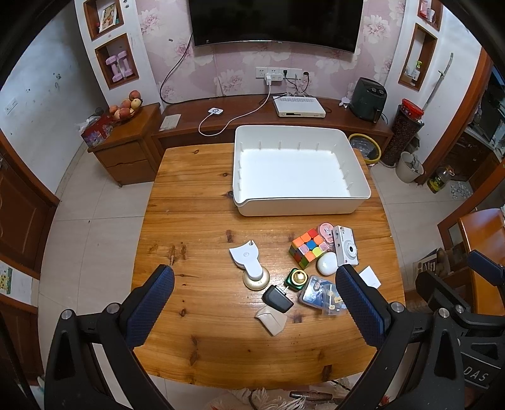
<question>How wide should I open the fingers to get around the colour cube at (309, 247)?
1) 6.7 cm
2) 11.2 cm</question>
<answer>1</answer>
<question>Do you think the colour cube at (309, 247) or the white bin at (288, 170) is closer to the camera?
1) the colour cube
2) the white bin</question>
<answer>1</answer>
